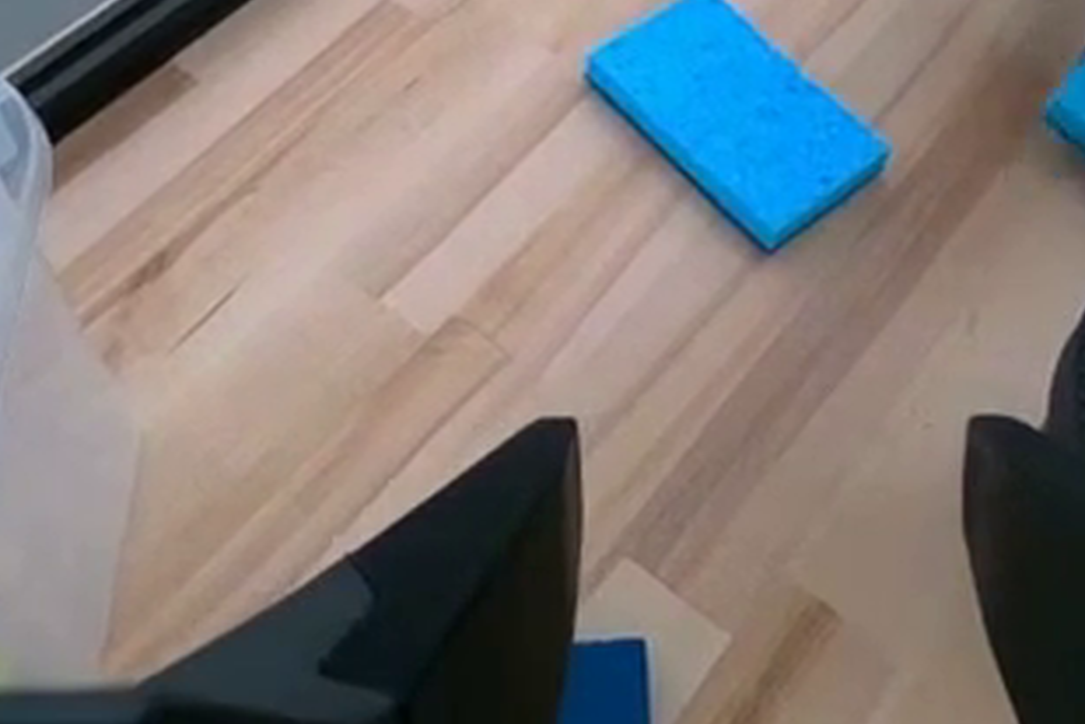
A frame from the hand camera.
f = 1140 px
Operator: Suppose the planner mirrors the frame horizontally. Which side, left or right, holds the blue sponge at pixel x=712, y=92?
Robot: left
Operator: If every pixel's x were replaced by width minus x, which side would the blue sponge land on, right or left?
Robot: left
